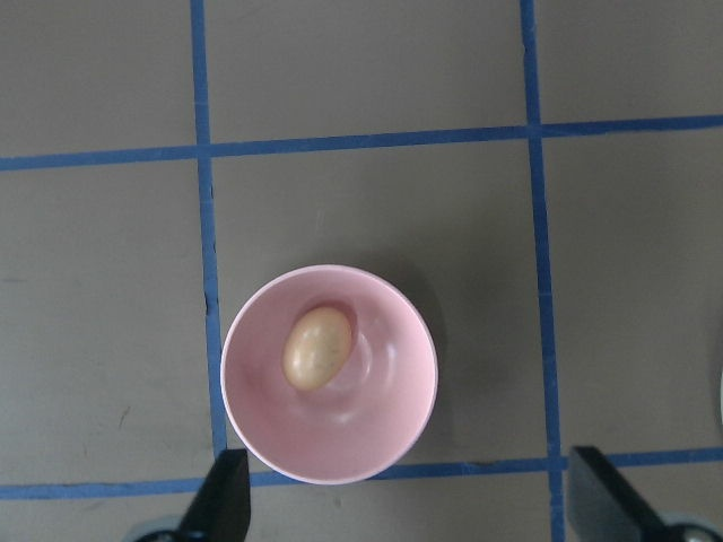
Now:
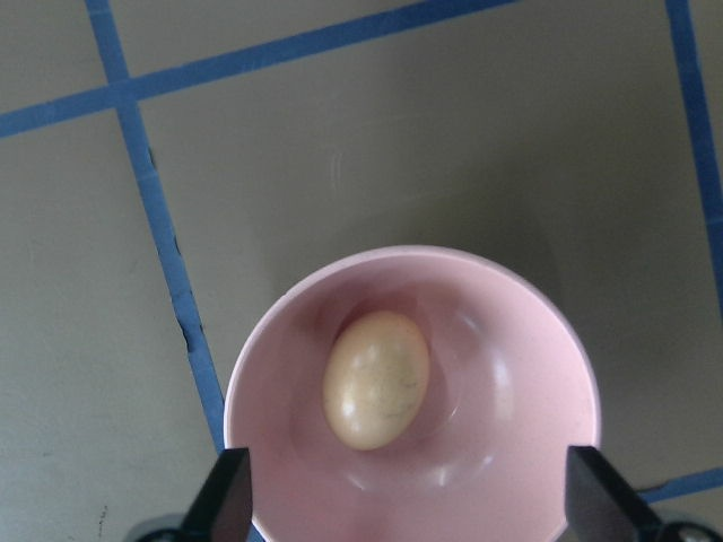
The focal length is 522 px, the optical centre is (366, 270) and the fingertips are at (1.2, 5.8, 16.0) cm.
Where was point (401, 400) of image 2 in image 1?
[328, 359]
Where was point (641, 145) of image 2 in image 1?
[504, 240]
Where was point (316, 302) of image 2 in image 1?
[291, 292]
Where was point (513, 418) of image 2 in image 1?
[393, 389]
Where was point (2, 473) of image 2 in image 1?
[67, 371]
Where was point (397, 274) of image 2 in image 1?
[343, 287]
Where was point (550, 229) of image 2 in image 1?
[442, 281]
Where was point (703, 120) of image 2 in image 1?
[544, 231]
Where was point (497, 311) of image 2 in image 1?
[396, 321]
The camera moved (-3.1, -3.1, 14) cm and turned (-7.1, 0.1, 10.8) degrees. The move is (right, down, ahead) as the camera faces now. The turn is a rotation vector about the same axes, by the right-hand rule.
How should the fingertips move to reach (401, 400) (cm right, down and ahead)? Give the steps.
Same point in image 1: (328, 359)
Lens distortion: small
Without the rotation = (328, 359) rotated by (7.1, -0.1, -10.8) degrees = (339, 299)
Disparity in y = 299 - 400 = -101 px
Pixels from centre = 299 - 270 = 29 px
Depth = (focal length * move down - pixels from centre * move ahead) / disparity = (522 * (-3.1) - 29 * 14) / (-101) = (-1618.2 - 406) / (-101) = -2024.2 / (-101) = 20.0 cm
Right of the camera = (x - centre x) * depth / focal length = (401 - 366) * 20.0 / 522 = 1.3 cm
Down from the camera = (y - centre y) * depth / focal length = (400 - 270) * 20.0 / 522 = 5.0 cm
From the fingertips = (right, down, depth) - fingertips = (1.3, 5.0, 20.0) - (1.2, 5.8, 16.0) = (0.1, -0.8, 4.0) cm
Between the fingers? no
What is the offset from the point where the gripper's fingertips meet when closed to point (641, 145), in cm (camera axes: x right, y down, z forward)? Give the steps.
Same point in image 1: (504, 240)
Lens distortion: small
Without the rotation = (504, 240) rotated by (7.1, -0.1, -10.8) degrees = (491, 149)
Disparity in x = 491 - 641 = -150 px
Pixels from centre = 491 - 366 = 125 px
Depth = (focal length * move right - pixels from centre * move ahead) / disparity = (522 * (-3.1) - 125 * 14) / (-150) = (-1618.2 - 1750) / (-150) = -3368.2 / (-150) = 22.5 cm
Right of the camera = (x - centre x) * depth / focal length = (641 - 366) * 22.5 / 522 = 11.9 cm
Down from the camera = (y - centre y) * depth / focal length = (145 - 270) * 22.5 / 522 = -5.4 cm
From the fingertips = (right, down, depth) - fingertips = (11.9, -5.4, 22.5) - (1.2, 5.8, 16.0) = (10.7, -11.2, 6.5) cm
Between the fingers? no
